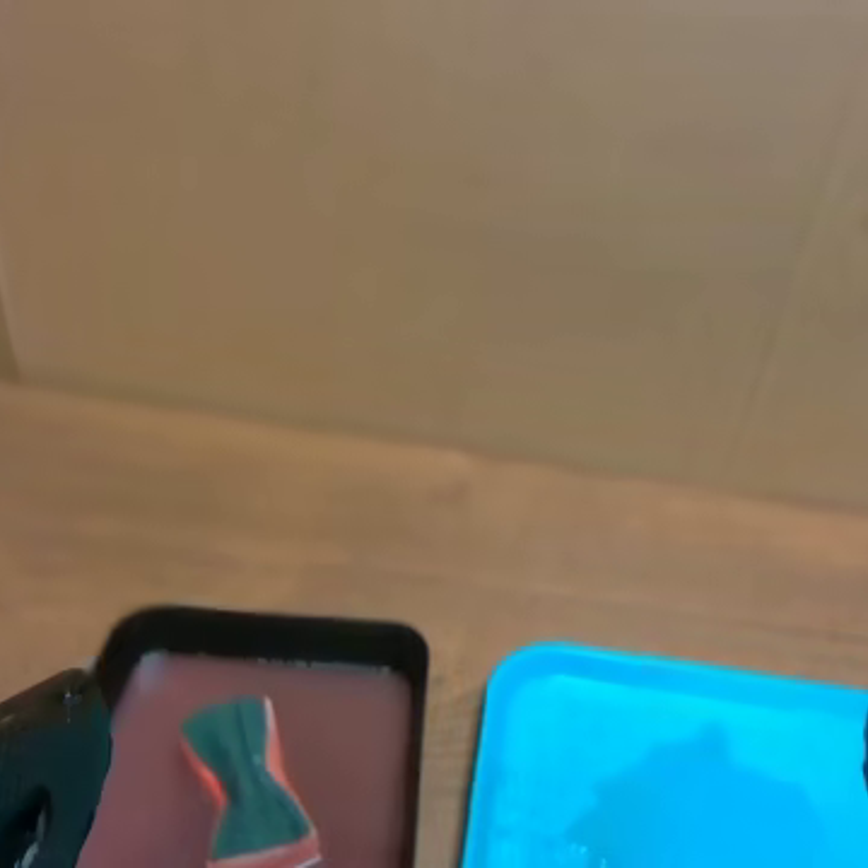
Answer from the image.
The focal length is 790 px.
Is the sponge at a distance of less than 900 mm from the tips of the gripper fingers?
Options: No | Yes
Yes

